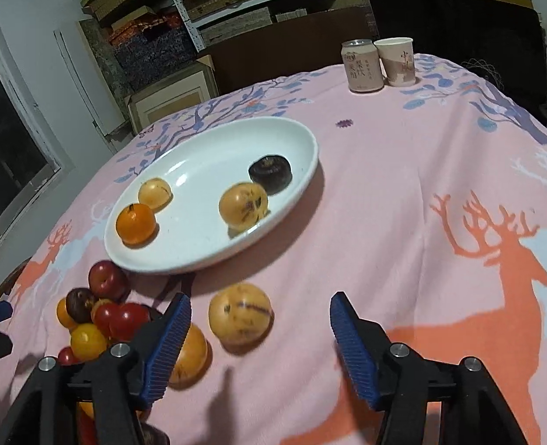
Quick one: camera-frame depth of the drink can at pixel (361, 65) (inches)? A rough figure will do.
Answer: 15 inches
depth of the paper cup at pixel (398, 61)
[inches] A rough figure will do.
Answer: 14 inches
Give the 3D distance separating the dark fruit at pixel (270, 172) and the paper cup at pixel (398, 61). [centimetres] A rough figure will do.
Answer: 33 centimetres
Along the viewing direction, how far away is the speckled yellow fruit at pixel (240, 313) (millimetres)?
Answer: 148 millimetres
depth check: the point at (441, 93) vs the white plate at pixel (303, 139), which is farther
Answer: The point at (441, 93)
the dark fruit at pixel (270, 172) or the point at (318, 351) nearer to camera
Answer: The point at (318, 351)
